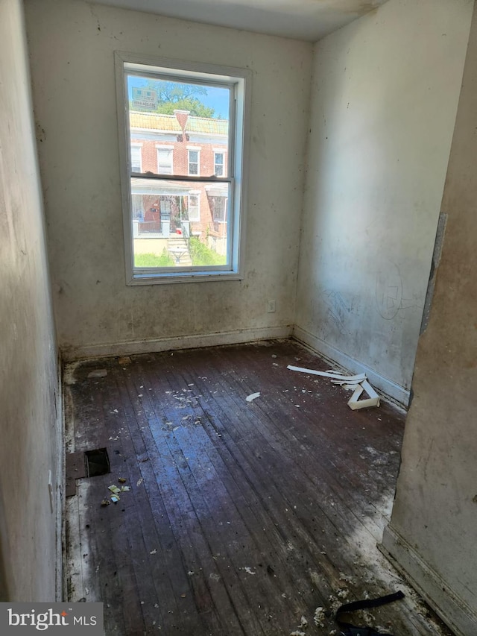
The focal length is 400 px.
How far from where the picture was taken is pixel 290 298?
4.31m

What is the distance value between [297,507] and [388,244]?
2.02 m

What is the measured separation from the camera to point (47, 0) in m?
2.87

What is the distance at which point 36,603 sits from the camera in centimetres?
79

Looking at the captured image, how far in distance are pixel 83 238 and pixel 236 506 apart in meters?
2.52

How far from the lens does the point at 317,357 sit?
3.85 m

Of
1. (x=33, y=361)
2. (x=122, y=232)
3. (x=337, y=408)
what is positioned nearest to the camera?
(x=33, y=361)

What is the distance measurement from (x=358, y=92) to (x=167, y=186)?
1.77 metres

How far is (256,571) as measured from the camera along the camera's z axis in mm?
1607

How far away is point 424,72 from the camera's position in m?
2.57

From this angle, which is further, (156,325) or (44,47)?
(156,325)

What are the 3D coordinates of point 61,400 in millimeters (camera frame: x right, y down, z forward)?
(-1250, 579, 2793)

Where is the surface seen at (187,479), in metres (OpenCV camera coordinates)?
(-0.27, 0.87, 2.12)

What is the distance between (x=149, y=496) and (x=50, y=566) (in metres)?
0.74

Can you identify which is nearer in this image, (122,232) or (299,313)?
(122,232)

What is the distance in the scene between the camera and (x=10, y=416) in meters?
0.83

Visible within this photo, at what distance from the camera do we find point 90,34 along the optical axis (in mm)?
3029

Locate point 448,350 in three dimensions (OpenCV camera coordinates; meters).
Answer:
(0.71, 0.11, 1.35)

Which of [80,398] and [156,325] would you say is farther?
[156,325]

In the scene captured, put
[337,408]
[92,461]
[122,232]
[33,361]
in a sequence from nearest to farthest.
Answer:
[33,361] < [92,461] < [337,408] < [122,232]

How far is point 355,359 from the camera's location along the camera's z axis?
3469 millimetres

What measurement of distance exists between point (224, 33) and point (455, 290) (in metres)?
3.23

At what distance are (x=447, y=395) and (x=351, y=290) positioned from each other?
2.18m
